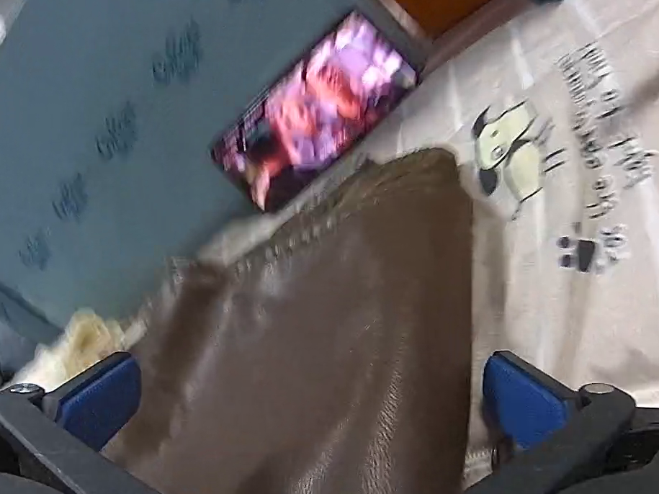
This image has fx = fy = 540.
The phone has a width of 75mm.
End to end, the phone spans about 163mm.
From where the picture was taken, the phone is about 381mm away.
